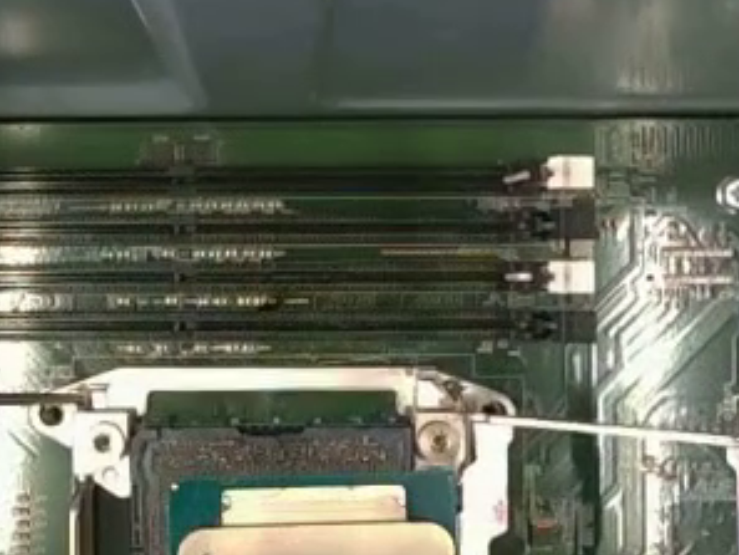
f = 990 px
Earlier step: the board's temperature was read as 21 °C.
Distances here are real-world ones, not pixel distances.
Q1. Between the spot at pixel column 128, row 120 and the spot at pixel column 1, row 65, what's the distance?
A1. Around 3.8 cm.

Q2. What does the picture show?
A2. It shows a close view of a green circuit board with long dark slots above a processor held in a metal-framed socket.

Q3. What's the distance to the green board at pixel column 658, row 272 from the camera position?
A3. It's about 21.8 cm away.

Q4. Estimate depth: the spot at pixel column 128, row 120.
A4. The camera is 20.8 cm from the spot at pixel column 128, row 120.

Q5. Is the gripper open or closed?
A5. No gripper is visible in the photo, so that can't be told.

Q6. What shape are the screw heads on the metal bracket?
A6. Round

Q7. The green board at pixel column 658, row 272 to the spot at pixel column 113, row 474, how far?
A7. That's roughly 12.3 cm.

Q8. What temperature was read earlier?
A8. The temperature read earlier was 21 °C.

